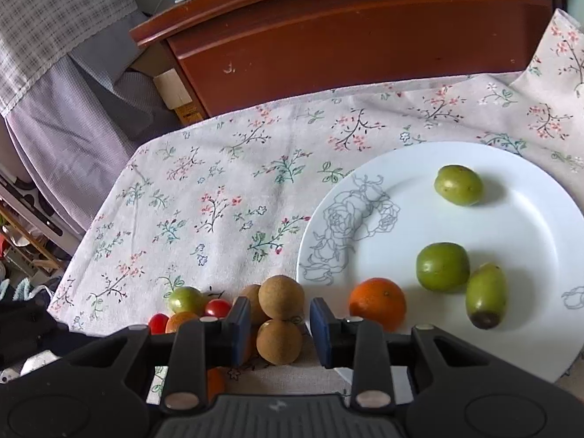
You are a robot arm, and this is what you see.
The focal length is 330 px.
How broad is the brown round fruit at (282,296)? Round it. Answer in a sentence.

The true width of the brown round fruit at (282,296) is 1 in.

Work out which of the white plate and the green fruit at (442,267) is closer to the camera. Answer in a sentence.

In this photo, of the white plate and the green fruit at (442,267), the one closer to the camera is the green fruit.

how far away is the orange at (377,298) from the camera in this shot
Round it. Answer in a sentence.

The orange at (377,298) lies at roughly 6 in from the camera.

